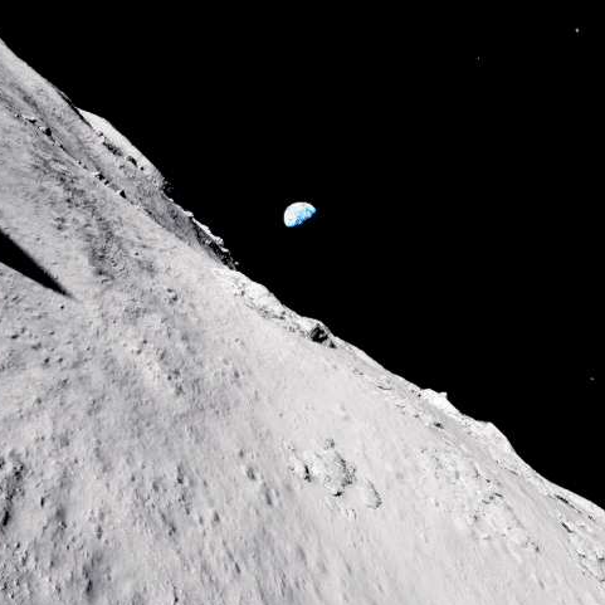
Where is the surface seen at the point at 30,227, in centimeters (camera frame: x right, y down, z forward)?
(-1350, -381, 1982)

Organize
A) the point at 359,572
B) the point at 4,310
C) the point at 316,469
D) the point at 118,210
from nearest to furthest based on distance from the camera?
the point at 4,310 < the point at 359,572 < the point at 316,469 < the point at 118,210

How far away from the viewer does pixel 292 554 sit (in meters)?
13.9

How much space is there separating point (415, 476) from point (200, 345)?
1506cm

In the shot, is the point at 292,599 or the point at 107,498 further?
the point at 292,599

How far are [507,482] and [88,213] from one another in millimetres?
37573

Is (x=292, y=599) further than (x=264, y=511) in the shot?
No

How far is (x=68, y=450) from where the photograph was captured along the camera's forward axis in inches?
418

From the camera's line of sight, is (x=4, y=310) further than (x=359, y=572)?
No

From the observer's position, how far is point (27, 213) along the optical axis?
2066 centimetres

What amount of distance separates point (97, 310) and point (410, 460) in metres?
20.5

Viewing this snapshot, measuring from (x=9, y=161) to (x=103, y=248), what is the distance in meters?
7.74

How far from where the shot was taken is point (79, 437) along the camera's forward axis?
1132 cm

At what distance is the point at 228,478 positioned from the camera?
15.0 metres

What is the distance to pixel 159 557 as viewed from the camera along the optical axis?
9864 mm

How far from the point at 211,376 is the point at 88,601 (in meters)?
13.6

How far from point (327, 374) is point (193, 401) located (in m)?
17.0

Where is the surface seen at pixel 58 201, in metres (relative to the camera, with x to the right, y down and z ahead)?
(-15.99, -6.66, 25.98)

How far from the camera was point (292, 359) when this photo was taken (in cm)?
3222

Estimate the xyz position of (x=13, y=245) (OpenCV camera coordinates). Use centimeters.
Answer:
(-1246, -249, 1725)

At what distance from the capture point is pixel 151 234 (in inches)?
1679

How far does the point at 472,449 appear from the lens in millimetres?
34965

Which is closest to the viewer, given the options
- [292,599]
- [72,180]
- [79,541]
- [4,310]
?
[79,541]
